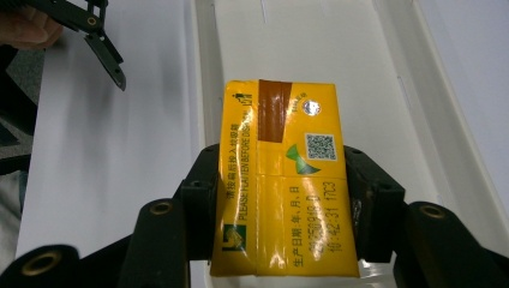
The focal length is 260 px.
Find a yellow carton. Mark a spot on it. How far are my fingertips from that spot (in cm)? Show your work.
Where the fingertips would meet: pixel (274, 159), depth ≈ 11.2 cm
Yellow carton: pixel (285, 235), depth ≈ 7.6 cm
Ahead = object depth - fingertip depth = 7.6 - 11.2 = -3.6 cm
Right of the fingertips ≈ 0.0 cm
Down from the fingertips ≈ 2.0 cm
Straight-line distance = √(ahead² + right² + down²) = √((-3.6)² + 0.0² + 2.0²) = 4.1 cm
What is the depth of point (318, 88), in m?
0.094
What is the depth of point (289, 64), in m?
0.265
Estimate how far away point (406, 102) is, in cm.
24.8
